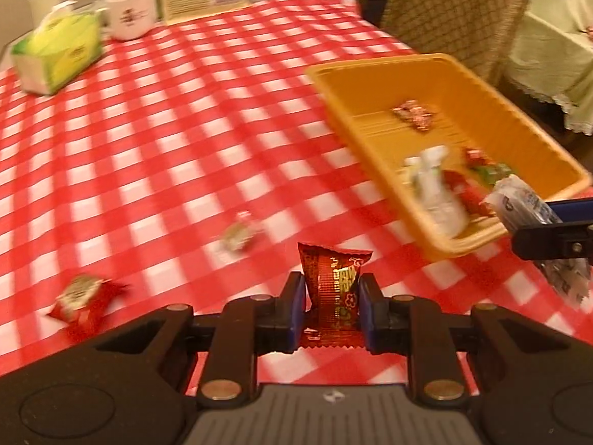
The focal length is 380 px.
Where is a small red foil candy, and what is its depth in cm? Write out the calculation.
Position in the image: (333, 271)
Opposite edges: (325, 345), (334, 249)
Size in pixels = sqrt((334 - 325)^2 + (345 - 249)^2) = 96 px
Real size ≈ 3.9 cm
Distance = focal length * real size / size in pixels = 380 * 3.9 / 96 = 15.4 cm
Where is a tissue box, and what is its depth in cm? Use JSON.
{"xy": [52, 55], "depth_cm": 42.6}
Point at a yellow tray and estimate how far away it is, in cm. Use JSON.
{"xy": [361, 92], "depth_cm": 45.6}
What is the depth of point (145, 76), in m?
0.505
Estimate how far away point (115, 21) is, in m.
0.556
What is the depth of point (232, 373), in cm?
6.5
